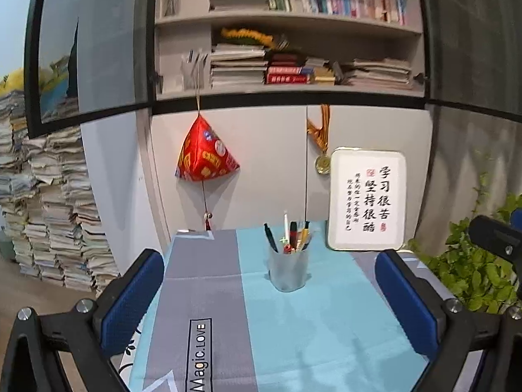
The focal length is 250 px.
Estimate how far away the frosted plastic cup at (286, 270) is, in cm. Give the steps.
True span ≈ 7.2 cm
Edges: (268, 270), (307, 270)
Span in the image = 307 − 268 = 39 px
Distance from the camera = focal length × true span / span in the image = 250 × 7.2 / 39 = 46.2 cm
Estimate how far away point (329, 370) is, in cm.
28.0
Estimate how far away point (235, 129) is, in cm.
79.6
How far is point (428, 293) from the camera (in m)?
0.072
